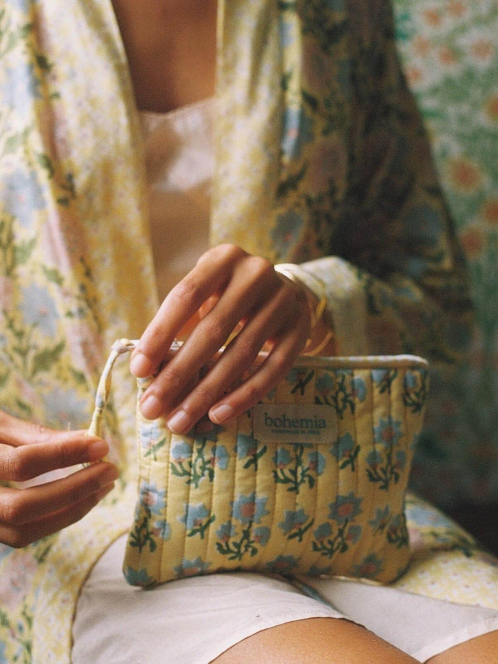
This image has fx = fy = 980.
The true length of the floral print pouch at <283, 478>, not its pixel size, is 7.1 inches.
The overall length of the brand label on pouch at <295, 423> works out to 2.0 inches.
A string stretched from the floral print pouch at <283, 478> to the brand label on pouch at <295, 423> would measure 1.3 inches.
